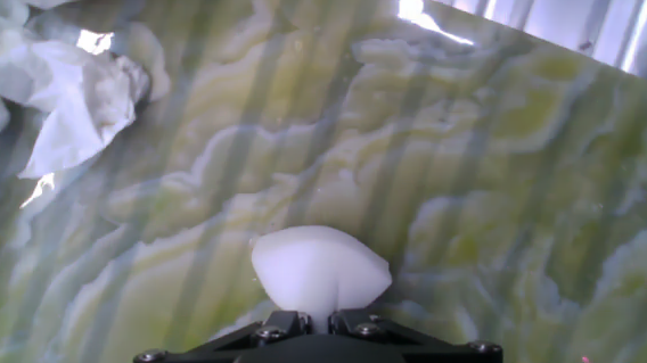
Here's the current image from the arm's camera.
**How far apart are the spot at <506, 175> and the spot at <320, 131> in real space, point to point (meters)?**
0.103 meters

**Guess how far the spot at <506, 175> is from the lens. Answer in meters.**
0.278 meters

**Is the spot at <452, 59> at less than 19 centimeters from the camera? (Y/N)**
N

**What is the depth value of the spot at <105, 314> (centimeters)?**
28.4 centimeters

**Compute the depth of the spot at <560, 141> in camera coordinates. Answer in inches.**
10.9 inches

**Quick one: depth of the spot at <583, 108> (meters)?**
0.276 meters

